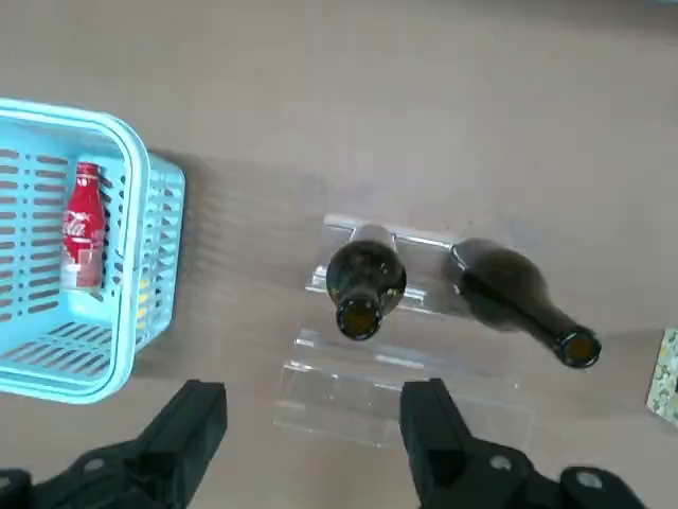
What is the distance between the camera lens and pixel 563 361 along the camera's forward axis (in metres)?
0.275

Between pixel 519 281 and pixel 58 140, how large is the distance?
0.611 meters

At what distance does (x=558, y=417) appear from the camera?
1.970 ft

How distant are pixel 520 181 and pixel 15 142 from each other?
0.658 meters

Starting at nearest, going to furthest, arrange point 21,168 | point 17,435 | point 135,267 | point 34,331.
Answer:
point 135,267 < point 21,168 < point 34,331 < point 17,435

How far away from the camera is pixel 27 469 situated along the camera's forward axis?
677 mm

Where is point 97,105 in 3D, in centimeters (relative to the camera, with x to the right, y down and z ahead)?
(-35.7, -22.4, 59.4)

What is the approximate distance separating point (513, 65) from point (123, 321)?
0.578 meters

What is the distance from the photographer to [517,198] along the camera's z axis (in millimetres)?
566

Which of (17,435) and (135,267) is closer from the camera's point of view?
(135,267)

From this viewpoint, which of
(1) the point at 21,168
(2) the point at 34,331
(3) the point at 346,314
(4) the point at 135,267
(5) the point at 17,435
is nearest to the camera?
(3) the point at 346,314

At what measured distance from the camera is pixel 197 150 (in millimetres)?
590

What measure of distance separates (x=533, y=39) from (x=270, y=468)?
730 mm

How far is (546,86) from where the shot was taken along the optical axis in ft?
1.786

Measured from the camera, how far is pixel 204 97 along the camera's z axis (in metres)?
0.580

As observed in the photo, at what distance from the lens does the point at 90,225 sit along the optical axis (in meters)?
0.576

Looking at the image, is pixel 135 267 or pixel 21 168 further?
pixel 21 168

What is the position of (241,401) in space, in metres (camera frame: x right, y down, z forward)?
(-0.157, 0.221, 0.635)

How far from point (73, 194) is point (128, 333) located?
256mm

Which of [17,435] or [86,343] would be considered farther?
[17,435]

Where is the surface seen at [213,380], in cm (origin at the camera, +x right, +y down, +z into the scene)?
(-20.0, 18.8, 63.3)

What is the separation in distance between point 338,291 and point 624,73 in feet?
1.646

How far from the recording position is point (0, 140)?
48.7 cm
